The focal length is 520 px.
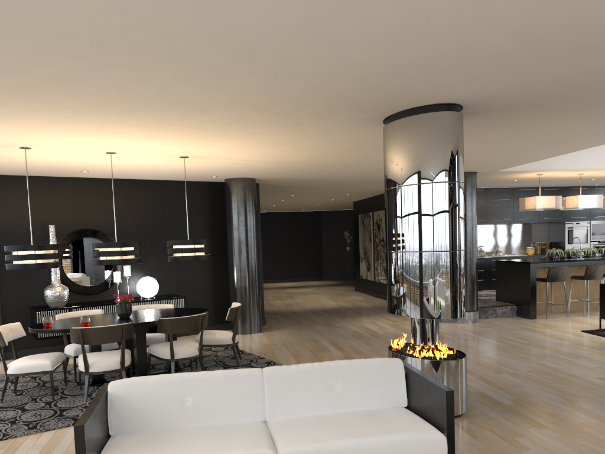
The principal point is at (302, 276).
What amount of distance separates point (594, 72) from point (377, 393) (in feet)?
8.96

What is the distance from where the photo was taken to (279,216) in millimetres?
20096

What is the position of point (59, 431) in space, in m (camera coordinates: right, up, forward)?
(-2.16, -1.38, 4.65)

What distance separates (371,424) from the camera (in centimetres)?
312

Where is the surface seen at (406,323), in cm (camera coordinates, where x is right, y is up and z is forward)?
(195, -87, 981)

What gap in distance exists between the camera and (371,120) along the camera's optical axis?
4951 millimetres

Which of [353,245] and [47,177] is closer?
[47,177]

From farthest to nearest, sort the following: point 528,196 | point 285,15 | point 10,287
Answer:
point 528,196 > point 10,287 > point 285,15

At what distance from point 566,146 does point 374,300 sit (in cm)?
724

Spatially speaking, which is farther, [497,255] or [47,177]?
[497,255]

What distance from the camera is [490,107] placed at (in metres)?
4.61

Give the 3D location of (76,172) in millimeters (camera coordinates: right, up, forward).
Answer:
(-3324, 1539, 7670)

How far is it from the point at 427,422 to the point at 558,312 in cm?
847

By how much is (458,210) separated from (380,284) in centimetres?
942

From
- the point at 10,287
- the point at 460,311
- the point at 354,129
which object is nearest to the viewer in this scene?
the point at 460,311

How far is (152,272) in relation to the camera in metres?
8.90

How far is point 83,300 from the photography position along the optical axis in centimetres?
832

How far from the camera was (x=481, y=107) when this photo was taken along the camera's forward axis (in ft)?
15.1

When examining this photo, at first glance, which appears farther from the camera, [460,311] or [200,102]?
[460,311]

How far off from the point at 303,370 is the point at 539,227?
12272mm

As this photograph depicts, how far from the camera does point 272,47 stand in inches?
118

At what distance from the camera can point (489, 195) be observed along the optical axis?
1274 centimetres

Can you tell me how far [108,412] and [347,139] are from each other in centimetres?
398
